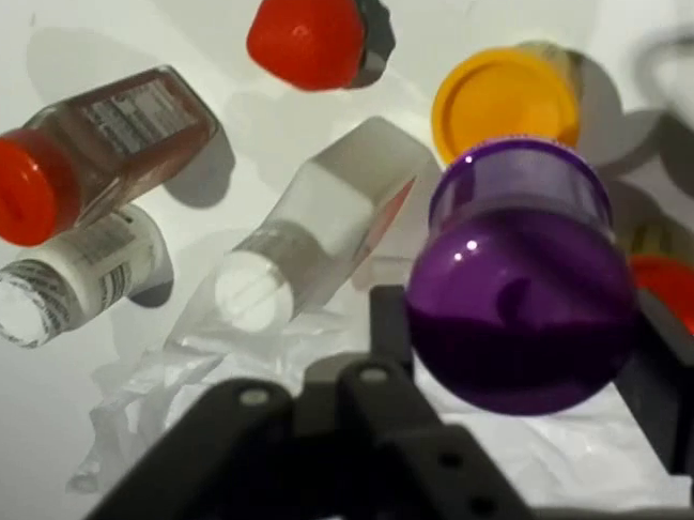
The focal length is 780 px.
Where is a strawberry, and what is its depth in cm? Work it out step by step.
Location: (305, 43)
Opposite edges: (249, 32), (365, 32)
Span in pixels = 365 - 249 = 116 px
Real span ~ 4.5 cm
Depth = focal length * real span / span in pixels = 780 * 4.5 / 116 = 30.3 cm
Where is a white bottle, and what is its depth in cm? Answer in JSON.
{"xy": [99, 262], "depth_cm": 38.0}
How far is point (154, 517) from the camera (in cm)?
9.2
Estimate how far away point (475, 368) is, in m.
0.155
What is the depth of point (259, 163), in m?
0.380
